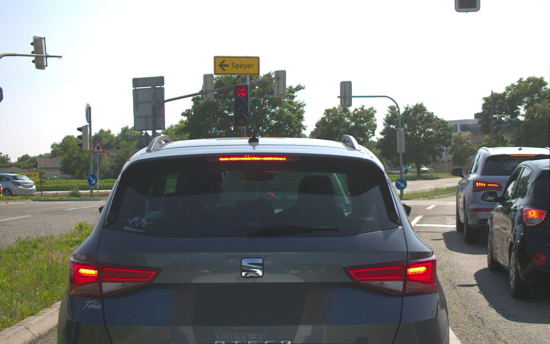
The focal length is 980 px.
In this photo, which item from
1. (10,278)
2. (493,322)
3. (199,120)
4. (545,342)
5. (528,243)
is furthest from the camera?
(199,120)

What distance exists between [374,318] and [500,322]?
18.6ft

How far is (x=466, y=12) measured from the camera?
2478cm

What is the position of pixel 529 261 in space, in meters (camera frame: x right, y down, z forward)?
(2.58, 0.93, 9.89)

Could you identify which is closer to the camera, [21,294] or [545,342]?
[545,342]

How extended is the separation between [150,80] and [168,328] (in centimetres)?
4951

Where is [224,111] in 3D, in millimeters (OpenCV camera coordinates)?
(-3348, -3871, 66987)

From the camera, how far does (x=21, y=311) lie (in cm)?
846

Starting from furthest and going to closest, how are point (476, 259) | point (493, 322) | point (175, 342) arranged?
point (476, 259) > point (493, 322) > point (175, 342)

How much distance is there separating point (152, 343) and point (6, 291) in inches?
227

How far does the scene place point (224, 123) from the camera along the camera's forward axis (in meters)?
68.7

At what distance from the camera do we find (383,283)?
4.13 meters

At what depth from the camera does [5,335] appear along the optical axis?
7.79 meters

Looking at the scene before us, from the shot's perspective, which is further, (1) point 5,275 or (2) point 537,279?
(1) point 5,275

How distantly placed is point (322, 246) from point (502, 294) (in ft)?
21.8

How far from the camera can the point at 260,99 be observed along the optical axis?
67.6m

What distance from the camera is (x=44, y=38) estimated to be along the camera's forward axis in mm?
40494

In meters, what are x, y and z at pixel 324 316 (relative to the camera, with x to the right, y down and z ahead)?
(0.20, 0.58, 3.91)

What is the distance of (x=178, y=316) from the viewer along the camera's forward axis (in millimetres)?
3986

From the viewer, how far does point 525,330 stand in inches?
345

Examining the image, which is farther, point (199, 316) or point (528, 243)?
point (528, 243)

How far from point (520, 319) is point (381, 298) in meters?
5.50

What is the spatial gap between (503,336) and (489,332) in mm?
184
